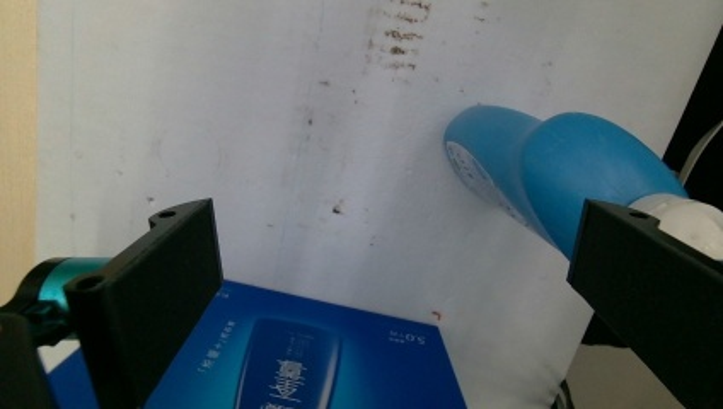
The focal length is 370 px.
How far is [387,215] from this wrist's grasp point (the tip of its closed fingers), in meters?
0.205

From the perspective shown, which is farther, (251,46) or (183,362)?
(251,46)

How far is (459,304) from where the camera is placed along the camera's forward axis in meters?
0.341

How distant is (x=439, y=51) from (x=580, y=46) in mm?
110

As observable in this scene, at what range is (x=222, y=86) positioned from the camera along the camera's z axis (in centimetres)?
28.7

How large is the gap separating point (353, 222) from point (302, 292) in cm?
8.0

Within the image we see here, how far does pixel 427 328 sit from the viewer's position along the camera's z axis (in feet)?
1.105

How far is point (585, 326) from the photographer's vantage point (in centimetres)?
35.1

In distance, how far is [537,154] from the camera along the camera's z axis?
6.12 inches

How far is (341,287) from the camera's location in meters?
0.334

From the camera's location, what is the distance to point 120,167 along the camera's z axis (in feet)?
0.990

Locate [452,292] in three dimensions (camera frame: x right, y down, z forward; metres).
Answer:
(0.083, 0.080, 0.338)

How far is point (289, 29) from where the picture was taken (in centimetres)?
27.8

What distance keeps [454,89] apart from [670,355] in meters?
0.251

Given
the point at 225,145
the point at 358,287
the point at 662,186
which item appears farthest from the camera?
the point at 358,287

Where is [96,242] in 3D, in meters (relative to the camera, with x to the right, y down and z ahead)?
(-0.229, 0.033, 0.317)

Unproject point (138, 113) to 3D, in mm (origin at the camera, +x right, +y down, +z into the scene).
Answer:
(-176, -72, 291)

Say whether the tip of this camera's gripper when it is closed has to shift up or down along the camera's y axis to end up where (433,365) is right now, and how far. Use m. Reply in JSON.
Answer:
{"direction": "down", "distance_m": 0.118}

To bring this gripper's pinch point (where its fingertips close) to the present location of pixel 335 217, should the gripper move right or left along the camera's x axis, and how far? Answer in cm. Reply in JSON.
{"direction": "left", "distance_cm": 3.2}

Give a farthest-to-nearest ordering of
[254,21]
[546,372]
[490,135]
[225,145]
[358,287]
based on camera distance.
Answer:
1. [546,372]
2. [358,287]
3. [225,145]
4. [254,21]
5. [490,135]

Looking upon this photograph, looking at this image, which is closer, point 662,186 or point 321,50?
point 662,186

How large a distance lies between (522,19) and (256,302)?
1.008 ft

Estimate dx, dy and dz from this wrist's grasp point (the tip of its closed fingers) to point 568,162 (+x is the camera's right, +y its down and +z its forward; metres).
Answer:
(0.074, -0.024, 0.035)

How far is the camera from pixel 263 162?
0.304m

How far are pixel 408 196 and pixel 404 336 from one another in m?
0.120

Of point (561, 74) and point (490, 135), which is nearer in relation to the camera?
point (490, 135)

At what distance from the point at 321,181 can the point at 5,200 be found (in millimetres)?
262
